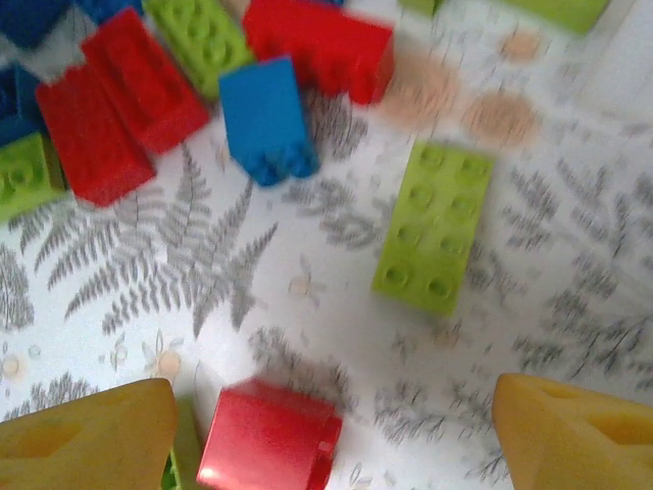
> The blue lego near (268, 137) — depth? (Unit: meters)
Around 0.156m.
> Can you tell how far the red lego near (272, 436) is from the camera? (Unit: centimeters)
Around 13.4cm.
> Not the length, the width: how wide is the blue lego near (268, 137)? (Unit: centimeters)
Around 3.2cm.
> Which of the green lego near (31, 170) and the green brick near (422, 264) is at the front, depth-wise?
The green brick.
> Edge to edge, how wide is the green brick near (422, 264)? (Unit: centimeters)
Around 3.1cm.
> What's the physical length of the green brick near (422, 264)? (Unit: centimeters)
Around 6.3cm.
